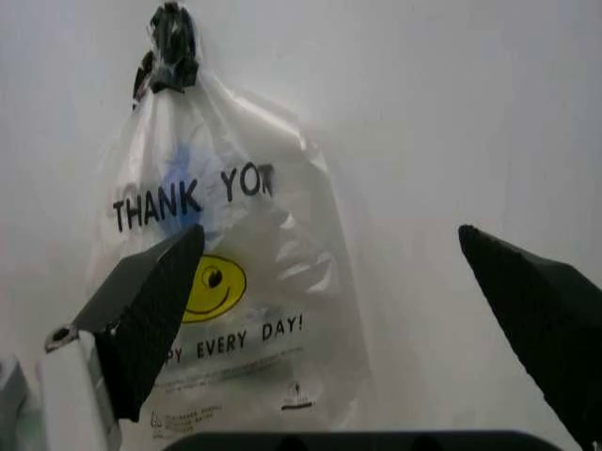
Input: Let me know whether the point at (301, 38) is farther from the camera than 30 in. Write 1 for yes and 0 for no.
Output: 0
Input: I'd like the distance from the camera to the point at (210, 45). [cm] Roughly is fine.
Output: 38
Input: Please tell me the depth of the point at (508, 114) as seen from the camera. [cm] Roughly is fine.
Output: 35
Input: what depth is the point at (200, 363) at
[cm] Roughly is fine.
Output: 41
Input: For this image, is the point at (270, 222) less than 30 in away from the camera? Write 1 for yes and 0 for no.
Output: 1
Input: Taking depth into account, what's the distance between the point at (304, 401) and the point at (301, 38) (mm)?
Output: 358
